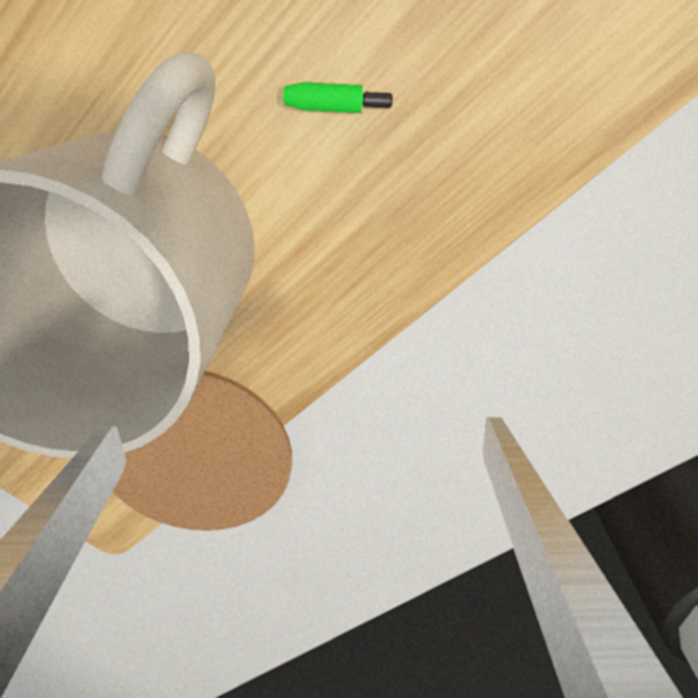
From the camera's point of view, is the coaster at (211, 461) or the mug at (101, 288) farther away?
The coaster.
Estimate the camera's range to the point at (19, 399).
18.0 centimetres.
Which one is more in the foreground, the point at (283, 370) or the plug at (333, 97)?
The plug at (333, 97).
